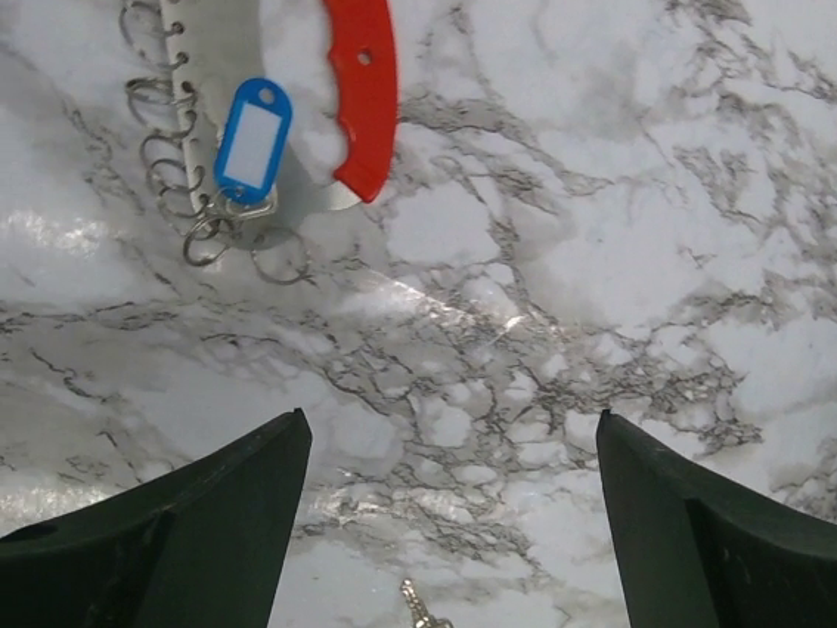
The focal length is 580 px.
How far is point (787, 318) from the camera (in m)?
0.413
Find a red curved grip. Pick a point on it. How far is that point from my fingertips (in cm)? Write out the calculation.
Where the fingertips would meet: pixel (451, 427), depth: about 14.9 cm
Red curved grip: pixel (362, 52), depth: about 24.2 cm
Ahead = object depth - fingertip depth = 24.2 - 14.9 = 9.3 cm
Right of the fingertips: about -4.2 cm
Down from the fingertips: about -14.6 cm
Total distance = sqrt(ahead^2 + right^2 + down^2) = sqrt(9.3^2 + (-4.2)^2 + (-14.6)^2) = 17.8 cm
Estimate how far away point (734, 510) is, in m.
0.086
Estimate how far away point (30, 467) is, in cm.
21.1
